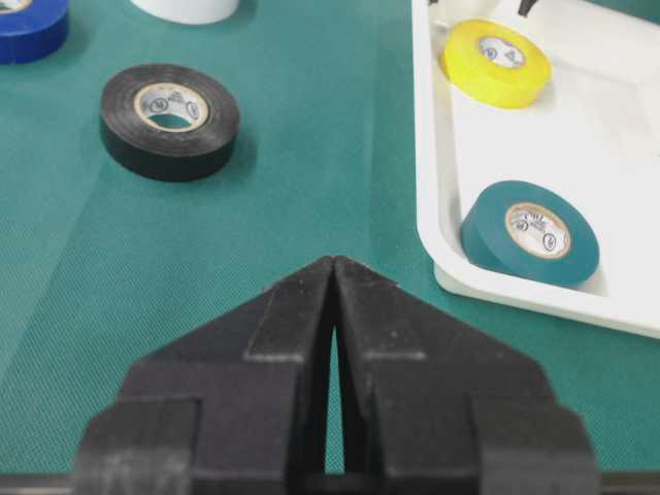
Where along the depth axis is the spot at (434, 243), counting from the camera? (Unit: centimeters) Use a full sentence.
From the lens, the spot at (434, 243) is about 31.2 cm away.
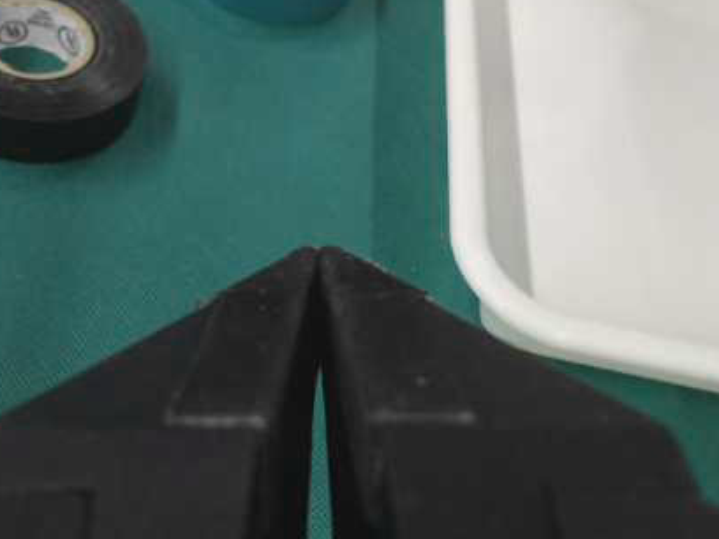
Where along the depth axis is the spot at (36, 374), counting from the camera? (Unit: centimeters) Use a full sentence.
From the lens, the spot at (36, 374) is about 29.2 cm away.
